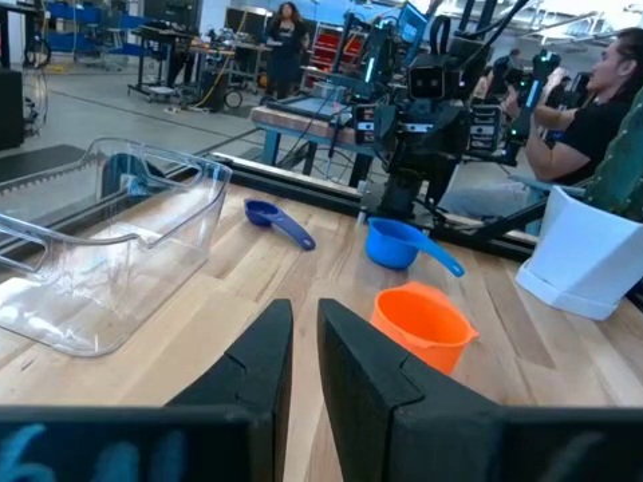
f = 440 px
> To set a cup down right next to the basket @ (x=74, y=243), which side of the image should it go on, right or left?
left
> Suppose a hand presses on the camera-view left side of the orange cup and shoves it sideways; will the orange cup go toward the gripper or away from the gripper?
away from the gripper
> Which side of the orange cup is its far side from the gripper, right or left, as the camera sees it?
right
